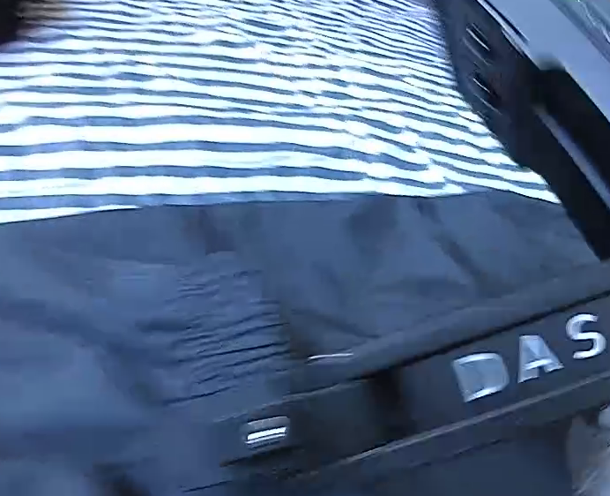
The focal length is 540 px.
Determine the distance from the pants at pixel 36,341 to pixel 399,46. Report lengths in mm.
514
Please report the distance between the lens and pixel 123,322. Report lengths in mm.
184
Where along the depth axis is the pants at pixel 36,341, counting from the camera in mm?
166
Not the pixel distance, the real one: how far is pixel 530,216 from pixel 493,156 in mm?
74
What distance is pixel 58,255 from the camera at in mm?
196
How far is pixel 58,255 from pixel 449,177 in mm?
263
What distance is pixel 449,177 from the camera at in mm?
364
